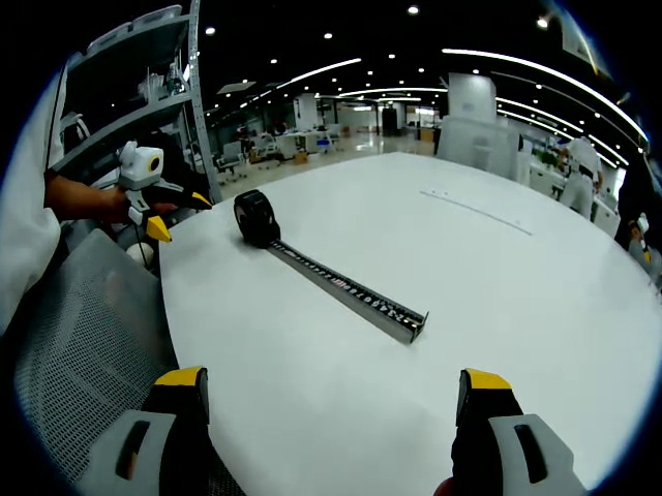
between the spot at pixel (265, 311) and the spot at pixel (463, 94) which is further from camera The spot at pixel (463, 94)
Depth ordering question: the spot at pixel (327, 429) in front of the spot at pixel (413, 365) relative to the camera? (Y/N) Y
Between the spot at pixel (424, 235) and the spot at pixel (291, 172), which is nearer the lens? The spot at pixel (424, 235)
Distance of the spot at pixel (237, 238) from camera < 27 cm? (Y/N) N
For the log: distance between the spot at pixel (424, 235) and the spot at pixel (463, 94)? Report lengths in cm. 557.3 cm
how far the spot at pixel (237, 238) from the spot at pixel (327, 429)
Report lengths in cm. 33.2 cm
